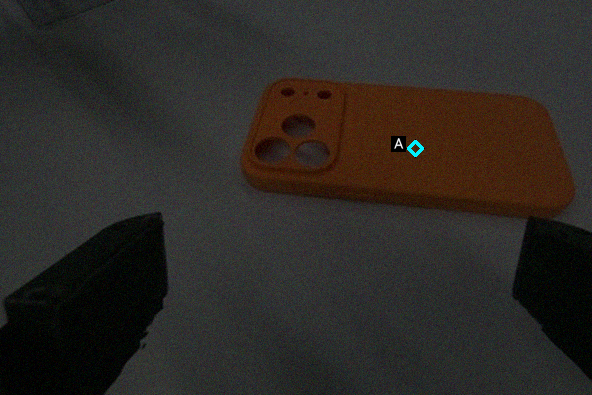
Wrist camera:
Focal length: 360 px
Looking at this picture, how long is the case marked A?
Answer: ~5.9 inches
